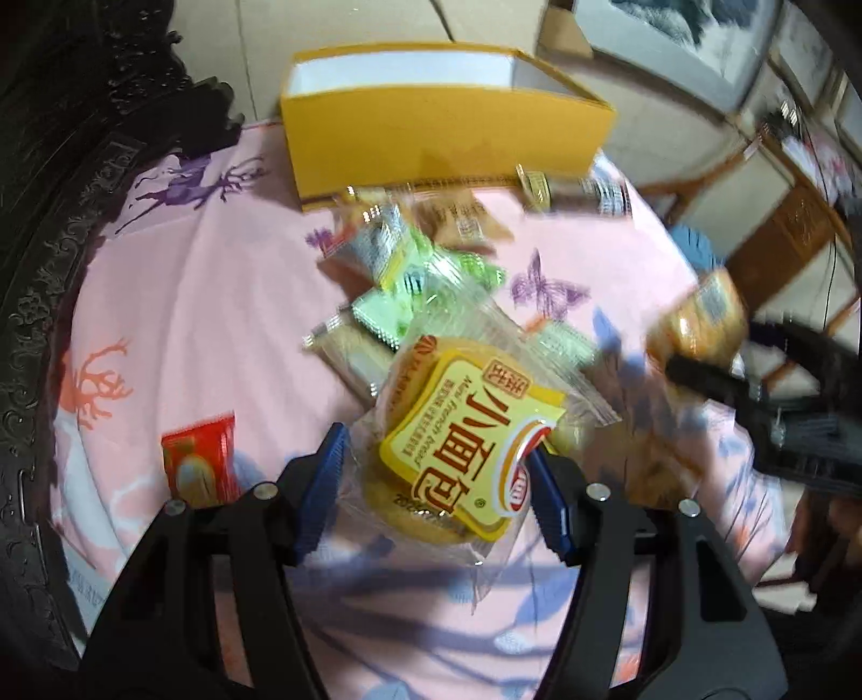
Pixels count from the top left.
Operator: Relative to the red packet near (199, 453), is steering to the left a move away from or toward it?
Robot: Toward
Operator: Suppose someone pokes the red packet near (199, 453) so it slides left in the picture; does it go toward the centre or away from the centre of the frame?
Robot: Away from the centre
